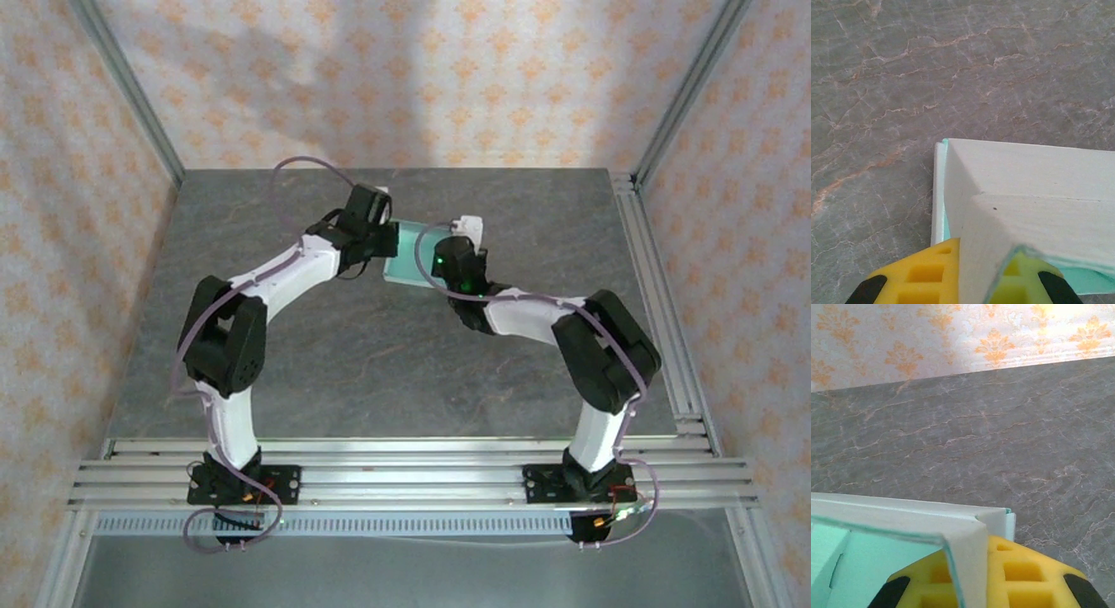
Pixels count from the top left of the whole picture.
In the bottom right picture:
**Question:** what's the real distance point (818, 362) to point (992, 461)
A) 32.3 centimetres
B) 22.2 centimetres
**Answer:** A

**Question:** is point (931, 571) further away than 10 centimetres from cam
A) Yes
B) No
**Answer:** B

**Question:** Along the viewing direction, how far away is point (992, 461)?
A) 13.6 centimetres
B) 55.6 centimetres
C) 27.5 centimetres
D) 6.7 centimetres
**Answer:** C

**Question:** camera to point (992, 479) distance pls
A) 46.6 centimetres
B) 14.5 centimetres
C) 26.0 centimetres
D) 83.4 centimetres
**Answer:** C

